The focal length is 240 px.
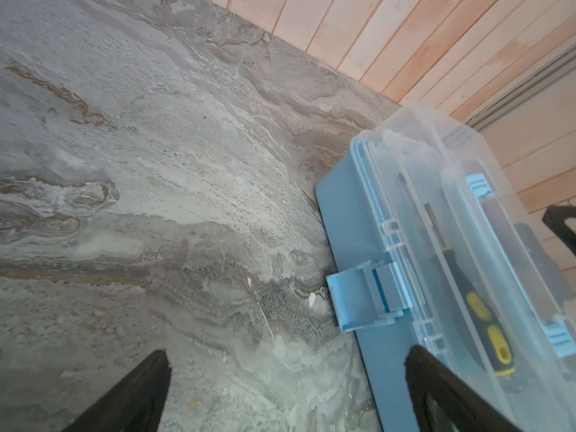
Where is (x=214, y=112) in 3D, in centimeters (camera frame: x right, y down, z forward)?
(-7.6, -10.0, 25.2)

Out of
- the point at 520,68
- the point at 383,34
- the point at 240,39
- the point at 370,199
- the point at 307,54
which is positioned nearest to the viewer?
the point at 370,199

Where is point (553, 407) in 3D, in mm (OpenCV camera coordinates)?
(158, 107, 141)

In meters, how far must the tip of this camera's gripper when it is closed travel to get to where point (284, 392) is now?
0.11

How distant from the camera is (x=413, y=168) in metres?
0.20

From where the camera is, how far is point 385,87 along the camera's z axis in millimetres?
556

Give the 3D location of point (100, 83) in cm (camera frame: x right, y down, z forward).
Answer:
(-15.4, -10.2, 20.2)

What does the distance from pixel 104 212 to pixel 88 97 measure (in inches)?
3.73

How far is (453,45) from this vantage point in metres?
0.51

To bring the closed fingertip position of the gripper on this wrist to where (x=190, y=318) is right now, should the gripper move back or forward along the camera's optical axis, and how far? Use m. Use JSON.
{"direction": "forward", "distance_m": 0.072}

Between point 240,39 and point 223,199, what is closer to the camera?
point 223,199

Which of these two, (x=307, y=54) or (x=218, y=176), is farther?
(x=307, y=54)

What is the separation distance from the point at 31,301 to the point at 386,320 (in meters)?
0.23

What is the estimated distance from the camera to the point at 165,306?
159 mm

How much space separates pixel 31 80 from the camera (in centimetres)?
17.5

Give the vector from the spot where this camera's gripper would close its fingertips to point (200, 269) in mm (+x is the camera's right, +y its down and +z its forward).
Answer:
(-64, -16, 88)

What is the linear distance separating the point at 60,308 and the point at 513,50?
33.10 inches

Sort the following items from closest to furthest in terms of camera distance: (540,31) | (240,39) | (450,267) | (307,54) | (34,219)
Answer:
(34,219) < (450,267) < (240,39) < (307,54) < (540,31)

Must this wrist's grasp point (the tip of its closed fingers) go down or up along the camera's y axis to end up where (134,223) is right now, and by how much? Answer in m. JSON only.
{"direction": "up", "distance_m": 0.049}

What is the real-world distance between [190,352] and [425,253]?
0.18m

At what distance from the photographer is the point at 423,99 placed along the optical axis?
610 mm

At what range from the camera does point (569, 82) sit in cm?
57.4

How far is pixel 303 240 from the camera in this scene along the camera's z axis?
0.24 metres

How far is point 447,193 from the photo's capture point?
180 millimetres

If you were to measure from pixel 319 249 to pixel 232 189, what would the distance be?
103 millimetres

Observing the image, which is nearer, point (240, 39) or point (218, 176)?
point (218, 176)

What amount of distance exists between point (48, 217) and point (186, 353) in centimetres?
11.5
